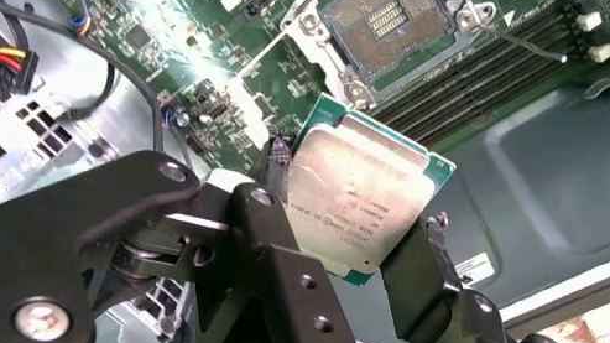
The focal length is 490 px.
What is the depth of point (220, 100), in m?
0.297
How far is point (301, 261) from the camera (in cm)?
9.4
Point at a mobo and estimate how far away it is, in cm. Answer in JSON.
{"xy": [217, 6], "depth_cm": 26.8}
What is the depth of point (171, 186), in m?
0.103
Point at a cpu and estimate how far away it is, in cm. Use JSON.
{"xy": [364, 181], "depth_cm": 14.5}
